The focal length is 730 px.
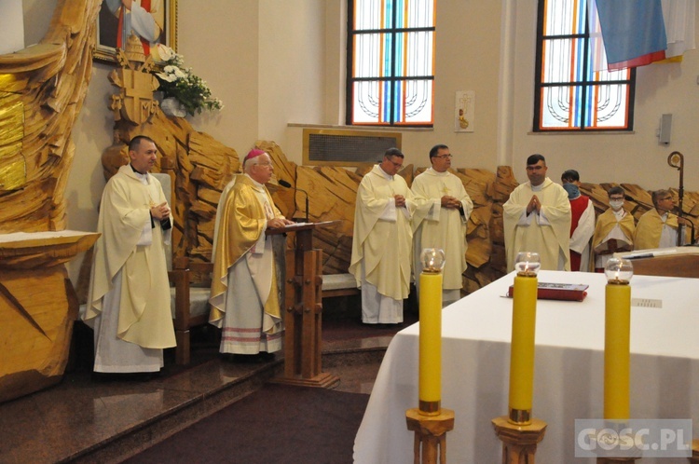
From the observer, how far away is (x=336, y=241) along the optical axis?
8961 millimetres

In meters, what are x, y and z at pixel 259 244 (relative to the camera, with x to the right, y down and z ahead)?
(-0.70, 0.10, 5.69)

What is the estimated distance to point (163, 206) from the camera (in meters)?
5.27

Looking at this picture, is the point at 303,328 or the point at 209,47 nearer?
the point at 303,328

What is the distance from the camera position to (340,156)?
373 inches

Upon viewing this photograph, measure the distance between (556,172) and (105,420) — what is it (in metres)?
7.24

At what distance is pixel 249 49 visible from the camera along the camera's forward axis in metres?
8.40

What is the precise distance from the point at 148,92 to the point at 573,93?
20.1 ft

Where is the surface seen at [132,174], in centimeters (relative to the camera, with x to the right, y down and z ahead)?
(-157, -42, 533)

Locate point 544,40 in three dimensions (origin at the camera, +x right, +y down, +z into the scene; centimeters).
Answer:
(268, -263, 1009)

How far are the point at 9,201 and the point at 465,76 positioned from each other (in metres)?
6.43

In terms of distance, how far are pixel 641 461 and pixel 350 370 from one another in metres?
4.84

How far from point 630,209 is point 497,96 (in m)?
2.22

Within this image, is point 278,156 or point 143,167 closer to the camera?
point 143,167

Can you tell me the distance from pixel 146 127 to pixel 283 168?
96.5 inches

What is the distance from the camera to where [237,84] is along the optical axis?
27.2 feet

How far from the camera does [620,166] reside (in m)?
9.55

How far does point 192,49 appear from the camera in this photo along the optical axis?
7742 mm

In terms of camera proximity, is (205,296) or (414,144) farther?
(414,144)

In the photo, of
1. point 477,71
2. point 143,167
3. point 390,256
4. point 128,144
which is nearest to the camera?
point 143,167

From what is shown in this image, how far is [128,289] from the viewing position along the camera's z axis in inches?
202

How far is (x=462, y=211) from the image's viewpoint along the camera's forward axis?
8.30m

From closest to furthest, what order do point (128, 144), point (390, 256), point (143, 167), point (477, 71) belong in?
point (143, 167) → point (128, 144) → point (390, 256) → point (477, 71)
